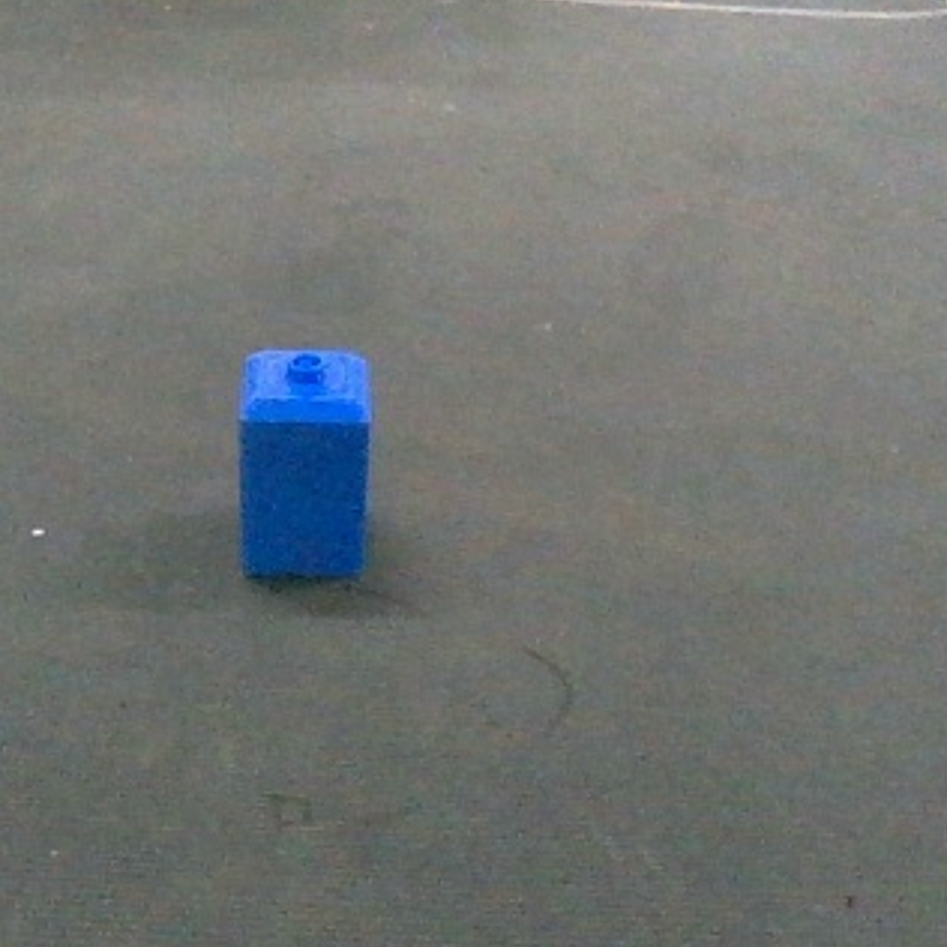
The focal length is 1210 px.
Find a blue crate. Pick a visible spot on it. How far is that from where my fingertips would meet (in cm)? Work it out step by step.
Where the fingertips would meet: at (478, 696), depth ≈ 10.0 cm
Blue crate: at (304, 397), depth ≈ 42.2 cm
Forward = object depth − fingertip depth = 42.2 − 10.0 = 32.2 cm
Right of the fingertips ≈ -3.3 cm
Down from the fingertips ≈ -3.2 cm
Straight-line distance = √(forward² + right² + down²) = √(32.2² + (-3.3)² + (-3.2)²) = 32.5 cm
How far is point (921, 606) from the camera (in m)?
0.456
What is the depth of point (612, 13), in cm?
136.5
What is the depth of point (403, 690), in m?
0.404
